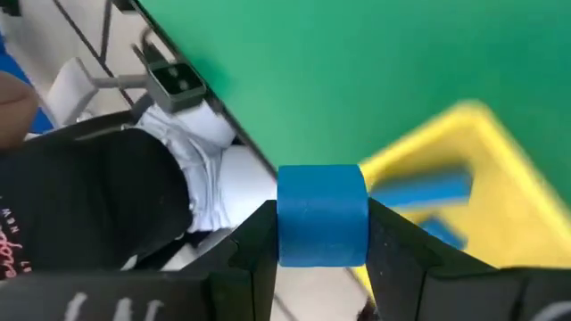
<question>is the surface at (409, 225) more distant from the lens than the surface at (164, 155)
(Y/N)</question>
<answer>N</answer>
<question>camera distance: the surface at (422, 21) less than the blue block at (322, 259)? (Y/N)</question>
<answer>N</answer>
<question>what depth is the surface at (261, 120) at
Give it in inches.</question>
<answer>The depth is 11 inches.</answer>
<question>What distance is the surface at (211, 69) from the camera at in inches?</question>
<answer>Maybe 12 inches.</answer>
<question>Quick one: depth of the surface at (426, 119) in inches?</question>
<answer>The camera is 8 inches from the surface at (426, 119).</answer>
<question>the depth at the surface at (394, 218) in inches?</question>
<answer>Looks like 3 inches.</answer>
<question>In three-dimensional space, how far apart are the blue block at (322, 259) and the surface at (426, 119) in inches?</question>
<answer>Roughly 6 inches.</answer>
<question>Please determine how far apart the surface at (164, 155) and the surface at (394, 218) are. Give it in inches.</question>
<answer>About 27 inches apart.</answer>
